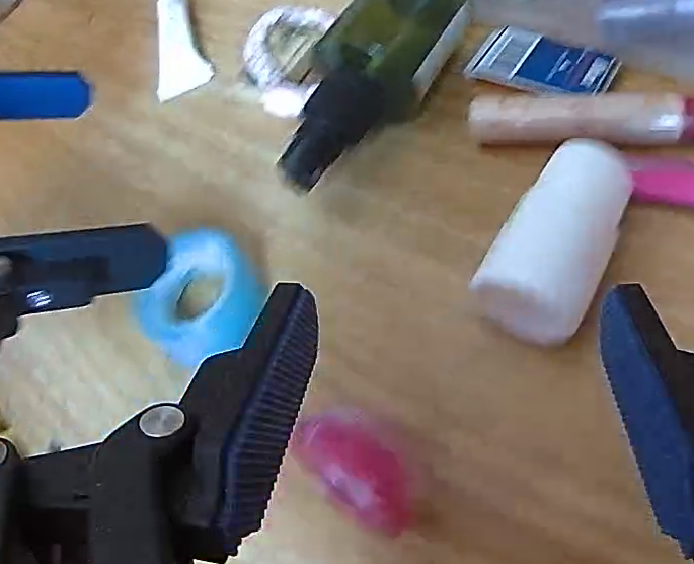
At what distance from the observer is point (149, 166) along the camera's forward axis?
0.247 metres

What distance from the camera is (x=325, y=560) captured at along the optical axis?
150mm

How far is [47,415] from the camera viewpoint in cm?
19.8

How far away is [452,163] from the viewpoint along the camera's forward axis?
203 mm

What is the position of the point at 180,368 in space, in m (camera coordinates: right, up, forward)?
(-0.052, -0.029, 0.192)

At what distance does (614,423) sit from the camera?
14.5cm

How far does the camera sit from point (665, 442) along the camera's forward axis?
77mm

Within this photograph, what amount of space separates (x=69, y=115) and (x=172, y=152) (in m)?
0.046

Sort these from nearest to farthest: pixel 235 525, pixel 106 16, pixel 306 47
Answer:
pixel 235 525 → pixel 306 47 → pixel 106 16

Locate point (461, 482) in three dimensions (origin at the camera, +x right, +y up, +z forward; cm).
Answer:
(2.7, -5.1, 15.0)

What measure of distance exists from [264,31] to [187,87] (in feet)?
0.146

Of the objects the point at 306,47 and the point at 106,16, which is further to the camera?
the point at 106,16

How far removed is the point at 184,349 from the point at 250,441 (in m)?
0.108

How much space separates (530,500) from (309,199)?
0.121m

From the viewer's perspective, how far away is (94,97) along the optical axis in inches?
11.34

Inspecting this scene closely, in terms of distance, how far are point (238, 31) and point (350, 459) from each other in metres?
0.217

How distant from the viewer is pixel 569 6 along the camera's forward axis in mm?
194

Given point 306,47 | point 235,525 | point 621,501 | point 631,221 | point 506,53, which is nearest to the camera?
point 235,525

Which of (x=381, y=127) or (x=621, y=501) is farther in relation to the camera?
(x=381, y=127)

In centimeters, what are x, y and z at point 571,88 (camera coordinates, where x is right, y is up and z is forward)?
(7.6, 6.4, 19.5)

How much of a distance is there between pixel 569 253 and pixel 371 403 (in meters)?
0.066

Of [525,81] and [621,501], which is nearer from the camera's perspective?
[621,501]

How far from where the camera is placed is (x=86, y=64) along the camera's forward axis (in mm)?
310
